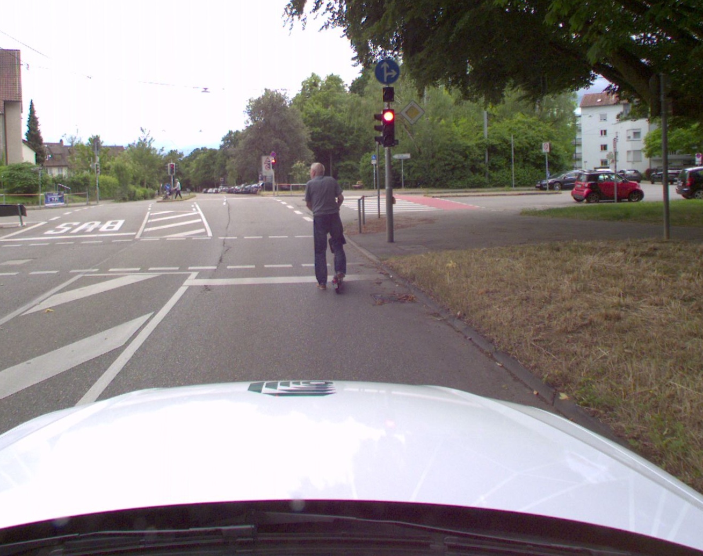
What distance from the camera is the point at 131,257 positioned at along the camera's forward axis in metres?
10.4

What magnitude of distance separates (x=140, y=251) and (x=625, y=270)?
30.3 ft

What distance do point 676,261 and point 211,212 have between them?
60.8 feet

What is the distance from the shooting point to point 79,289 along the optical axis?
7.32 m

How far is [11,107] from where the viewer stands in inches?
1570

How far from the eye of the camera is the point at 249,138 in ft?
164

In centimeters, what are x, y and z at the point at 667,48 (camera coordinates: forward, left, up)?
(1617, -943, 689)

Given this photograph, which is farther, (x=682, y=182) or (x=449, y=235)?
(x=682, y=182)

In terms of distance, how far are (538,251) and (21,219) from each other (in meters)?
21.0

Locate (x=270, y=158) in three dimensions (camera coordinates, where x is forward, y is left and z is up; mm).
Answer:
(51783, 8487, 12006)

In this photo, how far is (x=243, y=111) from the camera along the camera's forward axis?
5140 cm

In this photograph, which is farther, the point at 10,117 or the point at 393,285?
the point at 10,117

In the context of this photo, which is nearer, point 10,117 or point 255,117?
point 10,117

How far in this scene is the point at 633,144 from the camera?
69.7 metres

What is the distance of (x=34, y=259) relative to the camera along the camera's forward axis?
10.4m

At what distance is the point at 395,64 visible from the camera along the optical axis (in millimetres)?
11704

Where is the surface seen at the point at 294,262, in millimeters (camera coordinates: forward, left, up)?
(10107, 1148, 312)

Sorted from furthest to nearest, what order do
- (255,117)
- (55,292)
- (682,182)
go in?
(255,117) > (682,182) > (55,292)

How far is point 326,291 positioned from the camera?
298 inches

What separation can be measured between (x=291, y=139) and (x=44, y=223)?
33208mm

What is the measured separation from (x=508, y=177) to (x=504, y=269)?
39202 mm

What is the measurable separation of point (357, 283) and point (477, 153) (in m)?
37.3

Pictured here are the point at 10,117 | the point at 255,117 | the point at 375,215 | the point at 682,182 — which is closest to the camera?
the point at 375,215
